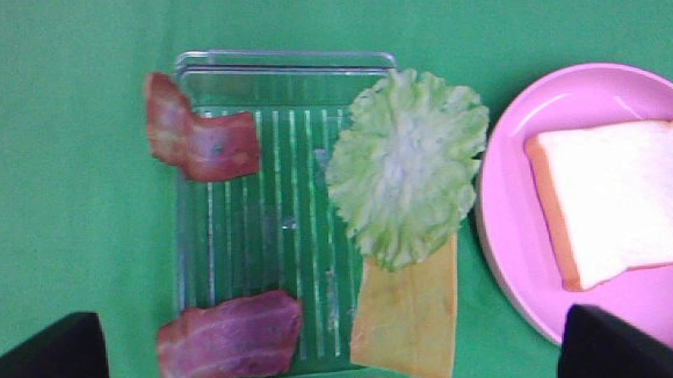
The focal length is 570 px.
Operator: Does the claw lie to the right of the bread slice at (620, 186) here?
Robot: no
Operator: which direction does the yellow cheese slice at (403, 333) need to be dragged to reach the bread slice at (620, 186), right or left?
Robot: right
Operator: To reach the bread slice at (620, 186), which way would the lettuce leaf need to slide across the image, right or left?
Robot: right
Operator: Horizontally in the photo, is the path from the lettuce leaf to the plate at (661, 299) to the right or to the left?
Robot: right
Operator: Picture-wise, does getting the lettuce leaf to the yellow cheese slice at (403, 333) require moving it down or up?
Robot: down
